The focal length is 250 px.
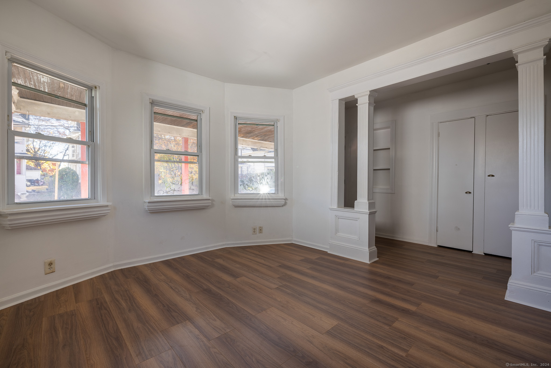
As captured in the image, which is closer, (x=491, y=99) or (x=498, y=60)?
(x=498, y=60)

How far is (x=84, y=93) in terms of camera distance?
2930 mm

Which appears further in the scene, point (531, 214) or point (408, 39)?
point (408, 39)

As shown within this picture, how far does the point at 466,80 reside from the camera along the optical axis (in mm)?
3977

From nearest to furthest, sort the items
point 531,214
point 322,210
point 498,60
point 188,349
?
point 188,349
point 531,214
point 498,60
point 322,210

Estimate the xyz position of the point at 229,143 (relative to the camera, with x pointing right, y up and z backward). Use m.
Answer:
(-0.79, 0.70, -4.28)

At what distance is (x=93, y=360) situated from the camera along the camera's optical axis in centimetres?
157

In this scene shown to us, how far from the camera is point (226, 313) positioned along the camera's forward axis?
2.12 meters

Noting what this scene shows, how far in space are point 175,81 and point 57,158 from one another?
1847 mm

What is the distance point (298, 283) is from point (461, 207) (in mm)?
3110

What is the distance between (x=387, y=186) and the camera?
499 cm

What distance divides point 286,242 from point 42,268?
129 inches

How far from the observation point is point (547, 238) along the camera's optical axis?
7.13ft

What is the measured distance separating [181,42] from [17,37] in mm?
1480

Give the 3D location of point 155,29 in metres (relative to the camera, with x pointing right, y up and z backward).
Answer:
(-1.33, 1.71, -2.76)

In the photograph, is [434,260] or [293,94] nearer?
[434,260]

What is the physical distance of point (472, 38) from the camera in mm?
2605

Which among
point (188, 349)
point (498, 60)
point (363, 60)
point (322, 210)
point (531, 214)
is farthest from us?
point (322, 210)

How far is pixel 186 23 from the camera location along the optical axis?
8.75ft

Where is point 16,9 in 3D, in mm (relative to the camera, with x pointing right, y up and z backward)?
(-2359, 1585, -2260)

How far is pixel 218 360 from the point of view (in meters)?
1.58

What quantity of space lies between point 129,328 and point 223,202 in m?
2.49

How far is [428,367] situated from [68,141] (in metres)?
3.76
